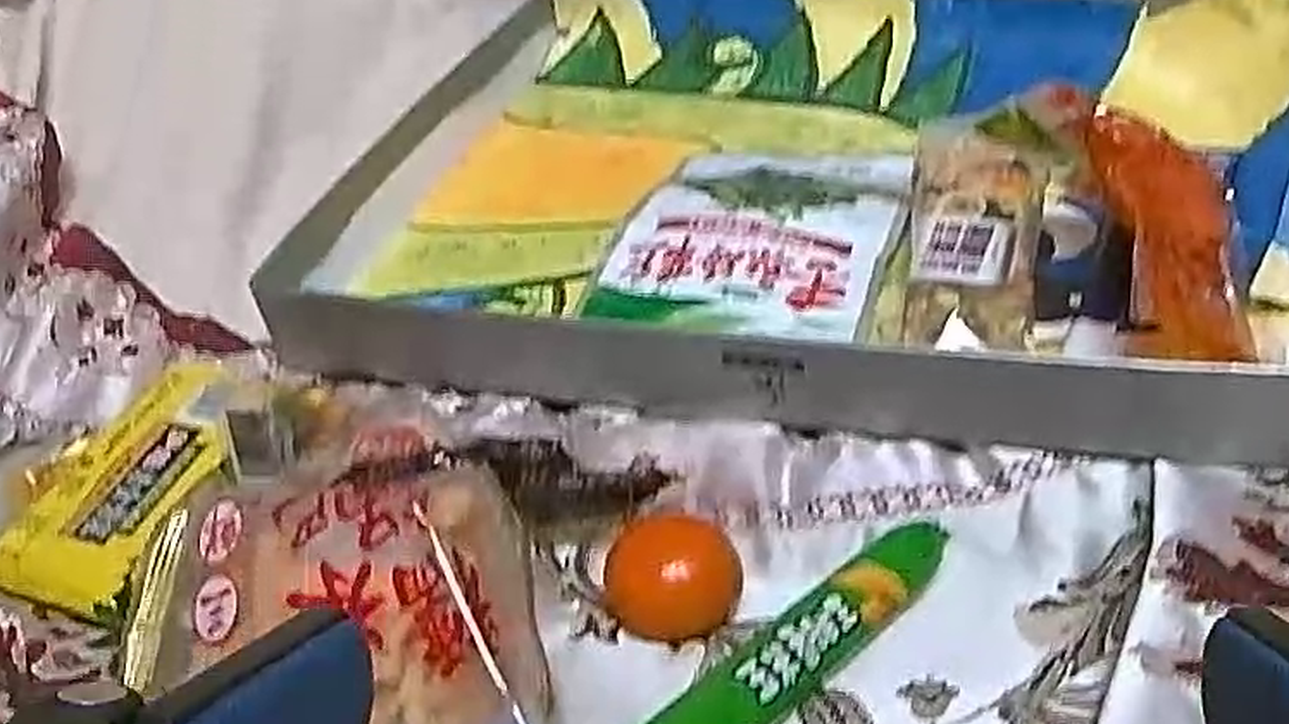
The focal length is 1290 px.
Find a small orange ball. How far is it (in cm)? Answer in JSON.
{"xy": [674, 578], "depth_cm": 30.5}
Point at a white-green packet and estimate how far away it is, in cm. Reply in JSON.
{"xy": [757, 259], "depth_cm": 42.3}
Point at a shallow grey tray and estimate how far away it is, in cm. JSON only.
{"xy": [826, 388], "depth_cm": 35.9}
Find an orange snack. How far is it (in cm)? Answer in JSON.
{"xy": [1170, 224], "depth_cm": 35.3}
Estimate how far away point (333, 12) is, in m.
0.57
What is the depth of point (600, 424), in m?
0.38
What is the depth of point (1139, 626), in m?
0.26
